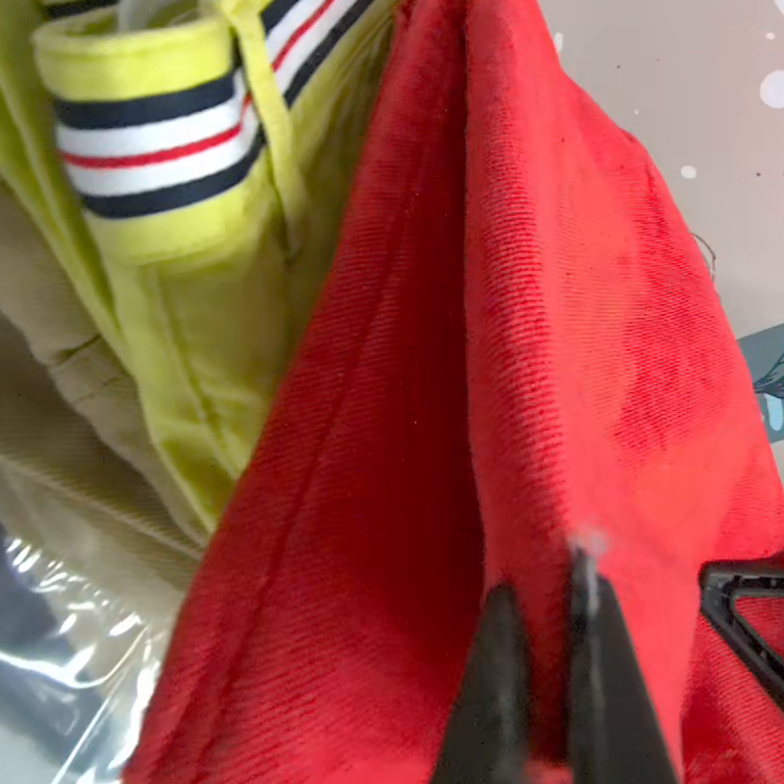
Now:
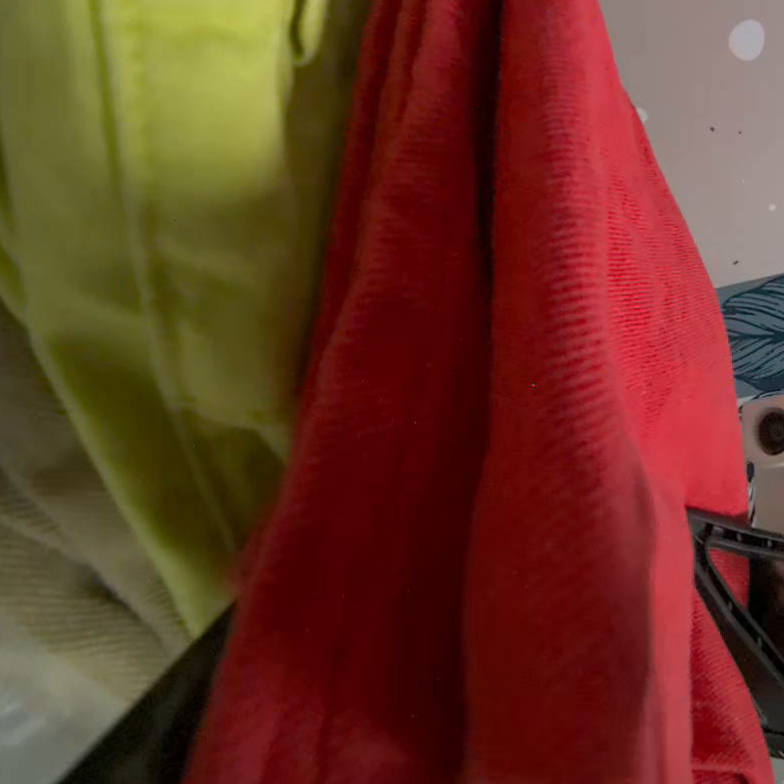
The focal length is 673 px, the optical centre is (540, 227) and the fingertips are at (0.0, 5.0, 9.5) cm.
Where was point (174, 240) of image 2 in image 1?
[208, 385]
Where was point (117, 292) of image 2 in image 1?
[186, 414]
